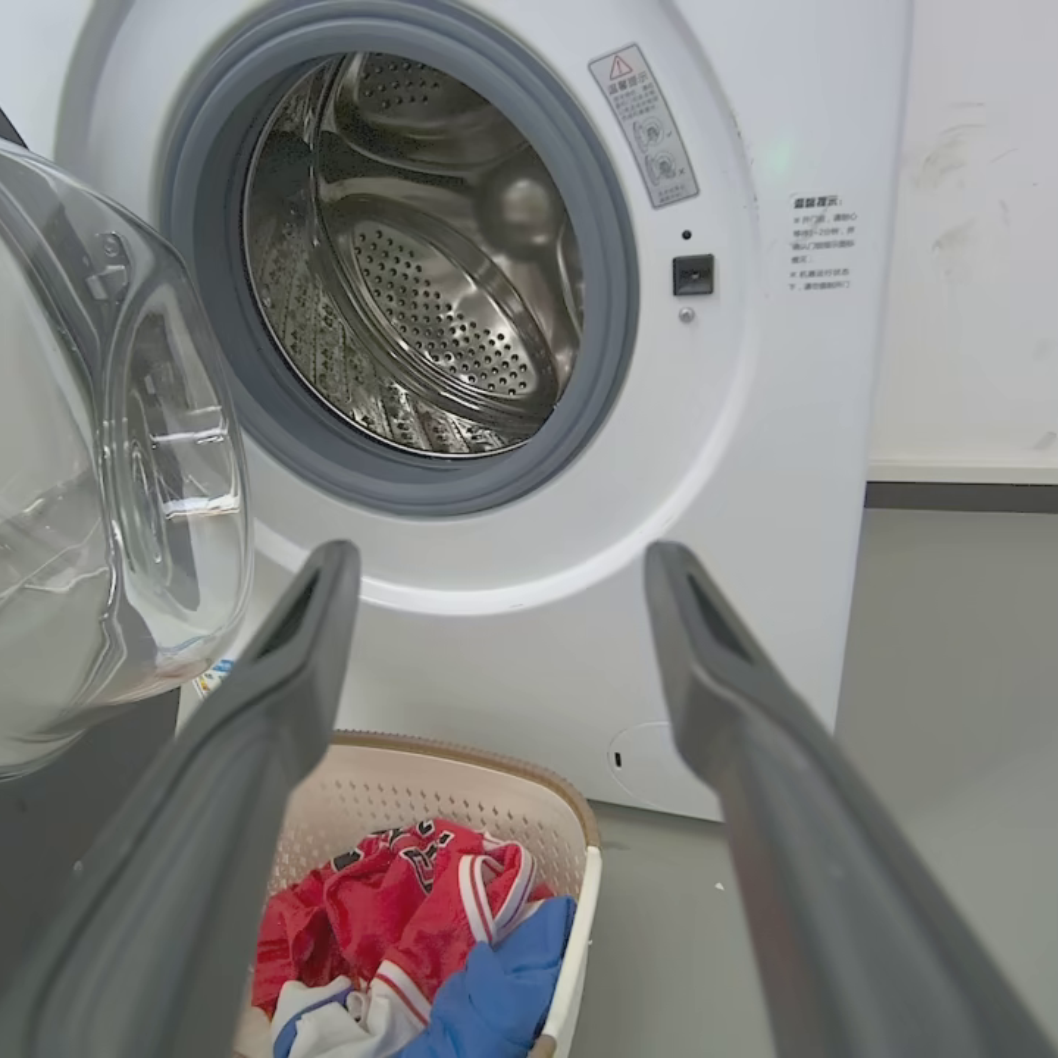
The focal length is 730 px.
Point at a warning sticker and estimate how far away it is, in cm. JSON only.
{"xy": [642, 127], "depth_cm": 38.0}
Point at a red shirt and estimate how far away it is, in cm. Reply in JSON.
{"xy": [406, 895], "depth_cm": 52.5}
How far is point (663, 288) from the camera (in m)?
0.42
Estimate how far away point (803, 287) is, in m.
0.38
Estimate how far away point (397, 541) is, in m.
0.59
